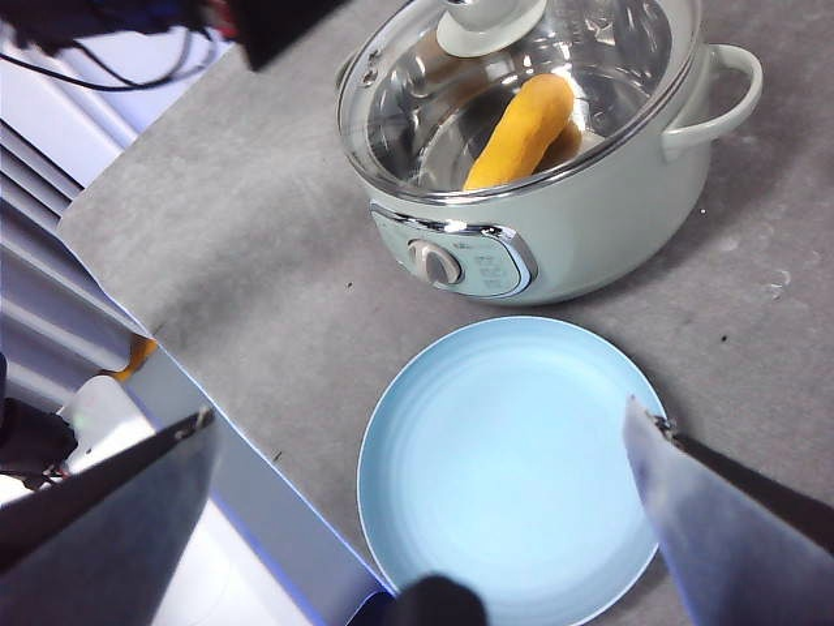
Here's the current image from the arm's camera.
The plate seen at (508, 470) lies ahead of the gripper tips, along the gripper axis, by 202 millimeters.
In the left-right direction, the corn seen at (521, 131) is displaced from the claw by 69 millimeters to the right.
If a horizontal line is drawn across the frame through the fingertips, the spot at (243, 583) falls below it.
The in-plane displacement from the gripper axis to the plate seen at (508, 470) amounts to 53 millimeters to the right and 161 millimeters down.
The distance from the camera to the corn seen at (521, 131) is 424 millimeters.
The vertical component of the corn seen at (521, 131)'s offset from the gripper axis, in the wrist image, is 40 millimeters up.
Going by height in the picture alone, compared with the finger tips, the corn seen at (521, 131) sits higher.
